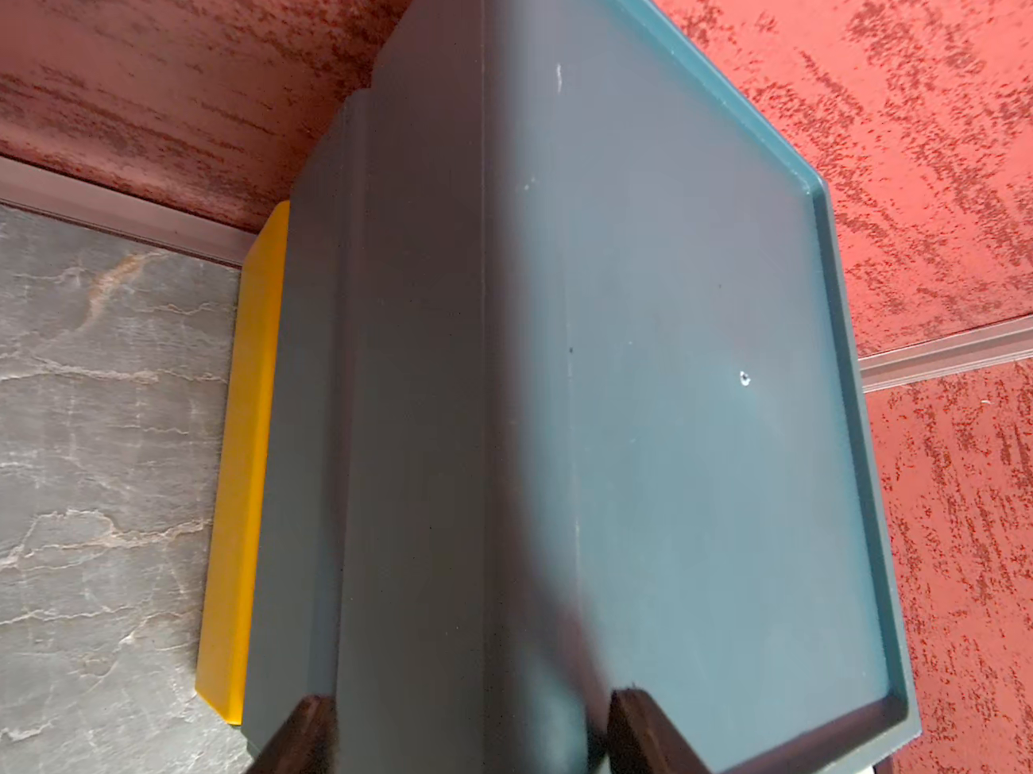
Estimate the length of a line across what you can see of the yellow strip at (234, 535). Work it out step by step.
Real span ~ 19.8 cm
Edges: (217, 711), (265, 224)
Span in the image = sqrt((265 - 217)**2 + (711 - 224)**2) = 489 px
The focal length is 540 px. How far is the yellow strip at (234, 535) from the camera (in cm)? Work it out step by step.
Distance from the camera = focal length * real span / span in the image = 540 * 19.8 / 489 = 21.9 cm
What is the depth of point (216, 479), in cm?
27.1
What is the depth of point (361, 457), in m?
0.137
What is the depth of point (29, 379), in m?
0.233
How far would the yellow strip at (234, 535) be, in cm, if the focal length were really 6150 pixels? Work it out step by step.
Distance from the camera = focal length * real span / span in the image = 6150 * 19.8 / 489 = 249.0 cm
